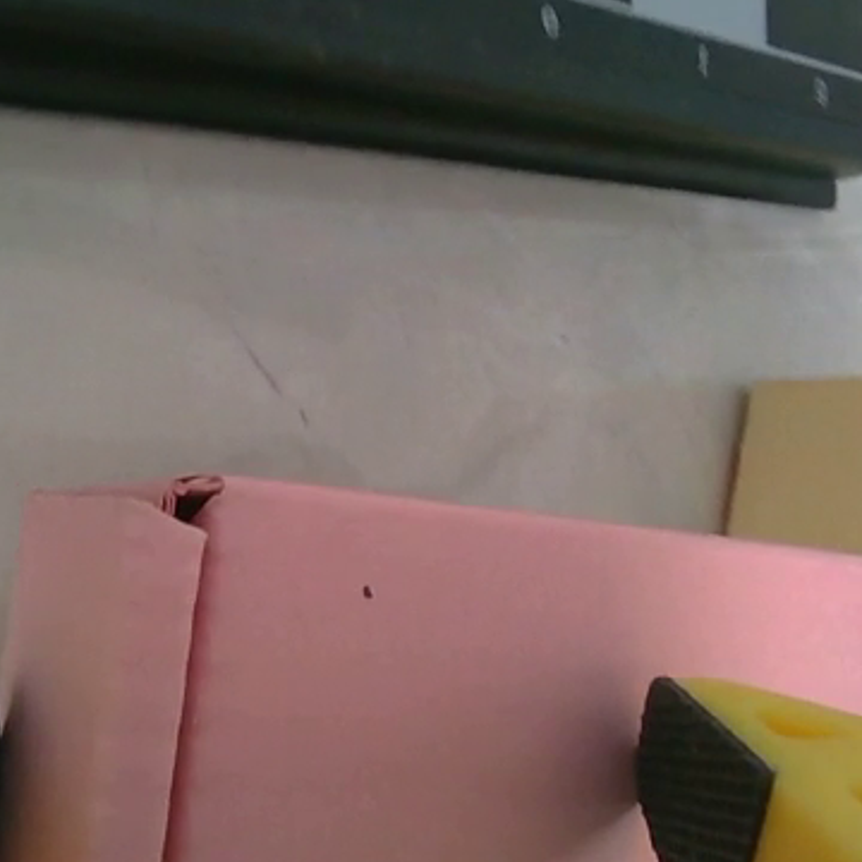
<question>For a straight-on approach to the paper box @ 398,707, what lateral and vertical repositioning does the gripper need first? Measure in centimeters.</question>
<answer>right: 0.7 cm; up: 0.8 cm</answer>
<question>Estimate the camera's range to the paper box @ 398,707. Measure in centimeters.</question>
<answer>8.5 cm</answer>
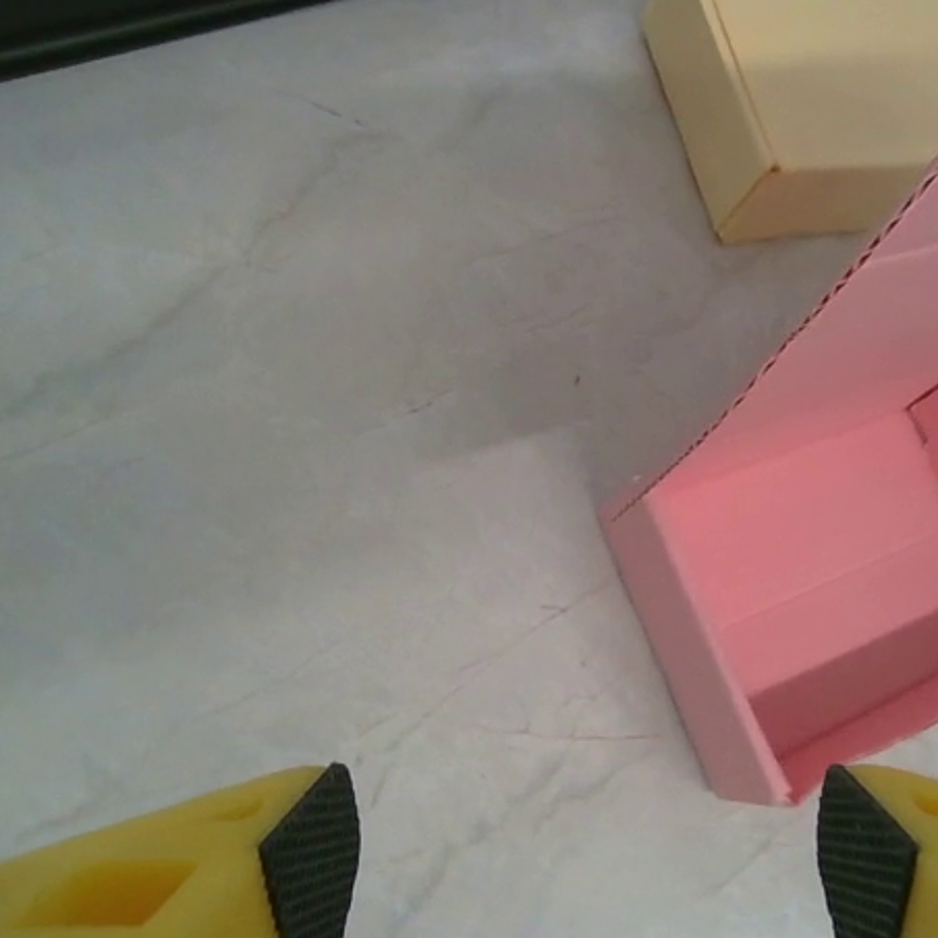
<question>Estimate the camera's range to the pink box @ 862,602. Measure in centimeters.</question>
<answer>30.0 cm</answer>
